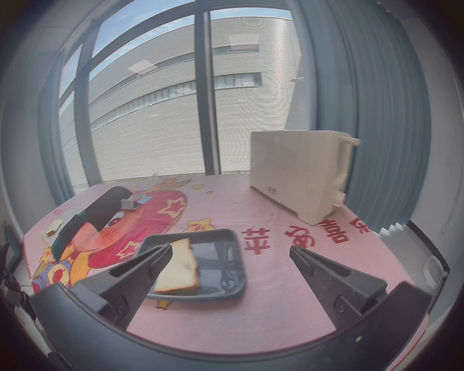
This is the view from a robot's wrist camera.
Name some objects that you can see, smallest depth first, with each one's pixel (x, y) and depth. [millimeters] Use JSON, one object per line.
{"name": "white bread slice", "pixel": [180, 275], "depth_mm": 126}
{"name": "dark gray tray", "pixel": [216, 253], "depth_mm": 170}

